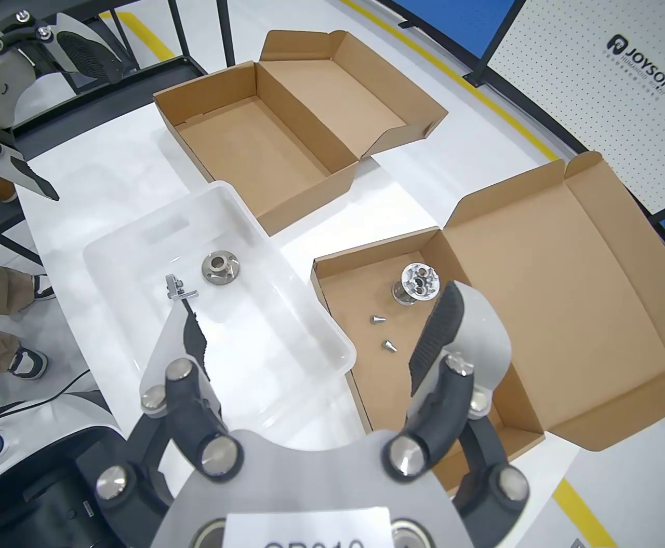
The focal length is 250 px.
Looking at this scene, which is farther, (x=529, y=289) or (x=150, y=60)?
(x=150, y=60)

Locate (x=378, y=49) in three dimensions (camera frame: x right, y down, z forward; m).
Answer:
(0.277, -1.290, 1.329)

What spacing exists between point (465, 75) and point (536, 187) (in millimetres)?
1514

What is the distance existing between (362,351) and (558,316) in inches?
10.51

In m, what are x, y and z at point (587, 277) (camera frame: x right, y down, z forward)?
(0.348, -0.002, 0.323)

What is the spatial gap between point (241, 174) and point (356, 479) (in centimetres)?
48.2

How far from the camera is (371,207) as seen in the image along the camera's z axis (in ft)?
1.523

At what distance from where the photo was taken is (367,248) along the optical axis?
1.167 feet

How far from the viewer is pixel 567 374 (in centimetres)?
31.2

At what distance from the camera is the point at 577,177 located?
0.338 m

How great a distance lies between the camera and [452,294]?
0.314 feet

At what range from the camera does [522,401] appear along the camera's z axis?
1.070 ft

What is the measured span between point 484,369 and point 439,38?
6.579 feet

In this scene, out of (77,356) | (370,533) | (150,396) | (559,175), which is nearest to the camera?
(370,533)

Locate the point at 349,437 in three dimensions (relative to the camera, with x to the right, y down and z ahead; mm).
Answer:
(26, 212, 339)

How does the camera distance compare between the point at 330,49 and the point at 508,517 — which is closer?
the point at 508,517

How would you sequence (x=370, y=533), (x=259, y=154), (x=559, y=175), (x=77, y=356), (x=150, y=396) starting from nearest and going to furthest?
(x=370, y=533) < (x=150, y=396) < (x=559, y=175) < (x=259, y=154) < (x=77, y=356)

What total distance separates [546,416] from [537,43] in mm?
1664

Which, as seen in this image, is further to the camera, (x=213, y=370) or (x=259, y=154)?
(x=259, y=154)

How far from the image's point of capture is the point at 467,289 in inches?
3.72

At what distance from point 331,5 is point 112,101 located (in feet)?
4.875

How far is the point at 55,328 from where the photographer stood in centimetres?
84.7

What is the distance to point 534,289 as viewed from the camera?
0.337 meters
